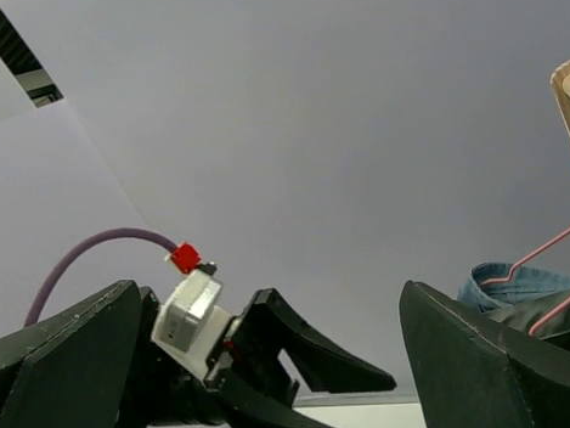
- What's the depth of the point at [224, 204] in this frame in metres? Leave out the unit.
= 1.049
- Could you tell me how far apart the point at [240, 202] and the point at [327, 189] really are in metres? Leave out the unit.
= 0.209
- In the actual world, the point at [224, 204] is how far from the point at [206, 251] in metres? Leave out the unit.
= 0.155
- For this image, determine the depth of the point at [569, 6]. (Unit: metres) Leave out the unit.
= 0.636
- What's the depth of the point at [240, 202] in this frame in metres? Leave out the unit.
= 1.027
